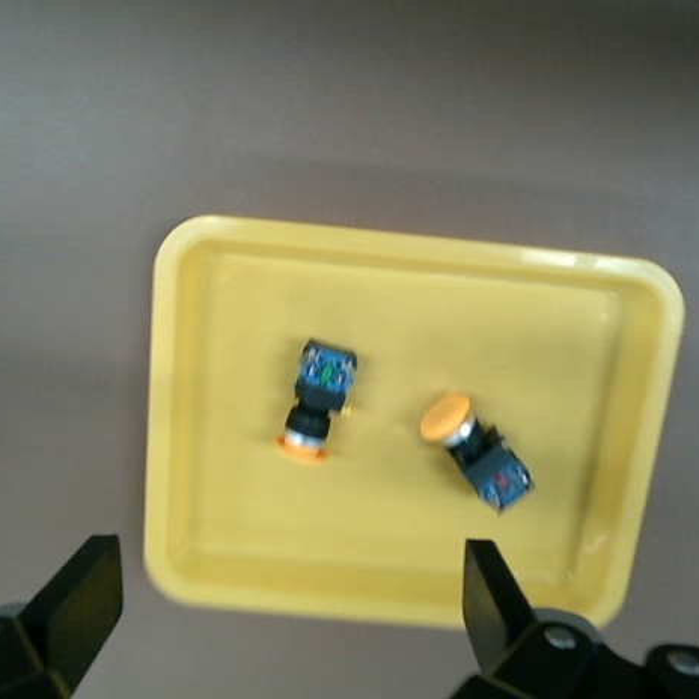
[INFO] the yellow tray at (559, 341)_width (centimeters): 33.6
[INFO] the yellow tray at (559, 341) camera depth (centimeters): 39.7
